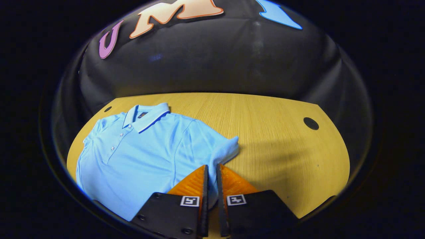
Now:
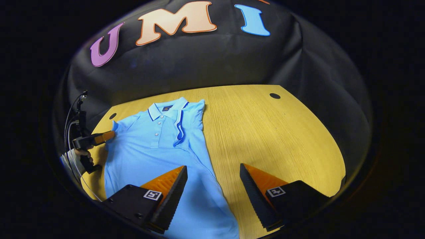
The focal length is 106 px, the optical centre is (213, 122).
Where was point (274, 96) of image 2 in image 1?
[310, 124]
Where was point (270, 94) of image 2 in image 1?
[304, 119]
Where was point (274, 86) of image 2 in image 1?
[311, 106]
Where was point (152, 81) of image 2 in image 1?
[145, 78]
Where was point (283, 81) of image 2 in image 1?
[321, 100]
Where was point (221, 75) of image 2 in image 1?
[232, 77]
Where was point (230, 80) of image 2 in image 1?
[245, 86]
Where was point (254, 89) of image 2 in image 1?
[280, 106]
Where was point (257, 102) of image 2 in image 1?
[276, 133]
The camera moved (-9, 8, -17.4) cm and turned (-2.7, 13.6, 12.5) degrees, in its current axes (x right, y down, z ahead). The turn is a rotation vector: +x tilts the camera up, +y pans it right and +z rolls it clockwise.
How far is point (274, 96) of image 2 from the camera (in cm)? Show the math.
In image 1: (310, 124)
Lens distortion: too large to triangulate
Depth ≈ 42.1 cm
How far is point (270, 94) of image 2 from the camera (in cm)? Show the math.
In image 1: (304, 119)
Lens distortion: too large to triangulate
Depth ≈ 43.7 cm
